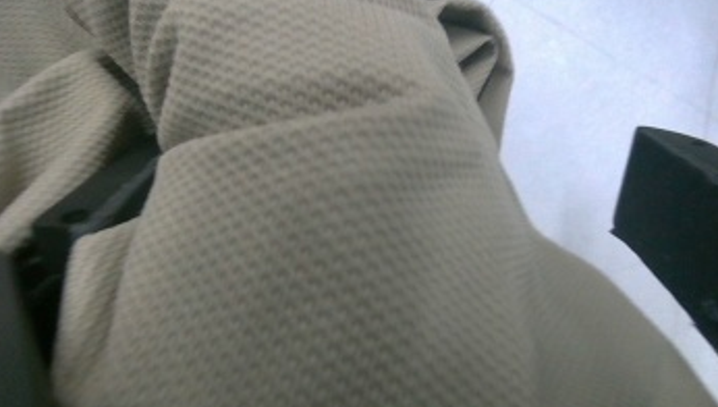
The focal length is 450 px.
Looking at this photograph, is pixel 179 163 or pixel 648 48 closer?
pixel 179 163

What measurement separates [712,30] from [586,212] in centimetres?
11.7

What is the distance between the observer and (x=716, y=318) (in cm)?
6.8

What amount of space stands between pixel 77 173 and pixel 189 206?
36 mm

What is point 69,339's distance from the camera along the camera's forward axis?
5.1 centimetres

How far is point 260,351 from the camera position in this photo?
0.045 metres

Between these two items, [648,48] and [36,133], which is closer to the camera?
[36,133]

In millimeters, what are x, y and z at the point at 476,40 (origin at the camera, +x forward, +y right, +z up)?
(99, 27, 37)

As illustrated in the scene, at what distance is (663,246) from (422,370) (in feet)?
0.205

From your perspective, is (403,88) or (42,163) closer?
(403,88)

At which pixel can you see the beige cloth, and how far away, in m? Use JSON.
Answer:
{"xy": [324, 252], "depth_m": 0.047}

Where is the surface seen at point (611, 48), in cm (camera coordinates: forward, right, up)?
(16.1, 9.5, 5.8)

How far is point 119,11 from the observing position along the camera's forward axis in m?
0.064

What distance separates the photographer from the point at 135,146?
0.080 meters

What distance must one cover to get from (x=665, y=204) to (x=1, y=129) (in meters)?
0.114

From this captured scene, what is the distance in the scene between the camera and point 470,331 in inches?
1.79

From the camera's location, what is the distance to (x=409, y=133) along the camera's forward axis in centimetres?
5.1

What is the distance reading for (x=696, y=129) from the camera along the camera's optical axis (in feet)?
0.509
